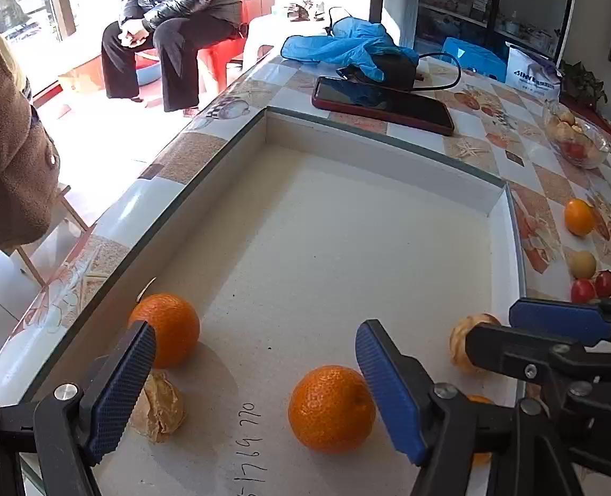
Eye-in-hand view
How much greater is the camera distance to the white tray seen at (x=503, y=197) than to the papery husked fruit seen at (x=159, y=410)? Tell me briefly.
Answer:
111 mm, approximately.
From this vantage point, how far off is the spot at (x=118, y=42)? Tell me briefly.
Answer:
Roughly 1009 mm.
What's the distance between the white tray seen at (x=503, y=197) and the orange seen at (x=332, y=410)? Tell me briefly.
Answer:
Best guess: 205 mm.
